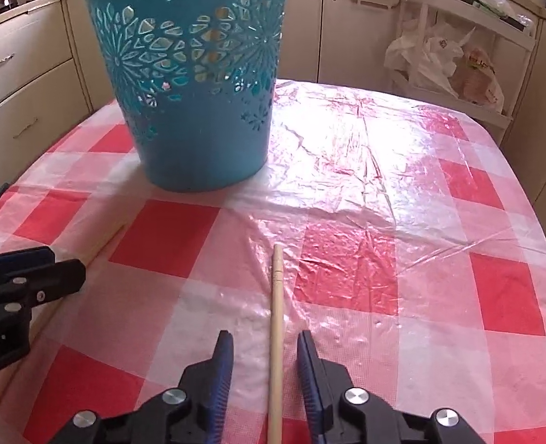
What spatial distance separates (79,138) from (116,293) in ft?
0.752

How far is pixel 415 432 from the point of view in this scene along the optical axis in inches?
2.29

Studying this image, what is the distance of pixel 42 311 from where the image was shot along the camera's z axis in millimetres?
128

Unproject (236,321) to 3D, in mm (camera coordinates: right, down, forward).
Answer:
(-17, 46, 131)

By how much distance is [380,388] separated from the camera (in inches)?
4.20

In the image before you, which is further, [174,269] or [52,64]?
[52,64]

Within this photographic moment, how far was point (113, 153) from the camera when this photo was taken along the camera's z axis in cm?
24.2

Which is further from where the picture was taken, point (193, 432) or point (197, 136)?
point (197, 136)

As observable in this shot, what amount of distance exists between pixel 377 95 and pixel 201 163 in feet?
0.864

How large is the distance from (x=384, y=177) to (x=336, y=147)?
1.99 inches

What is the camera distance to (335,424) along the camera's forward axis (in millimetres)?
64

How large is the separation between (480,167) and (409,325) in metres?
0.201

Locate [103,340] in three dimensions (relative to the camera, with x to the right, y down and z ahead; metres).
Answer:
(-0.083, 0.055, 0.120)

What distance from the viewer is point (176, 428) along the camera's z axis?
0.197 ft

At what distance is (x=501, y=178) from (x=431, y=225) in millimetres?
134

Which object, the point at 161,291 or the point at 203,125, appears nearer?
the point at 161,291

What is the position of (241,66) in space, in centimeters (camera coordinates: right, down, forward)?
(-1.6, -8.5, 14.6)

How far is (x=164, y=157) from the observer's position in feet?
0.590

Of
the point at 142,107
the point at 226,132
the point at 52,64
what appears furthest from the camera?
the point at 52,64

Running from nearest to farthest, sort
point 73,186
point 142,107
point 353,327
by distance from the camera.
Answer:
point 353,327 < point 142,107 < point 73,186

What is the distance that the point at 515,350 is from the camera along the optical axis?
111mm

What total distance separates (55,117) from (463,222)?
1.504 metres

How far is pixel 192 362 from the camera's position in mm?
116
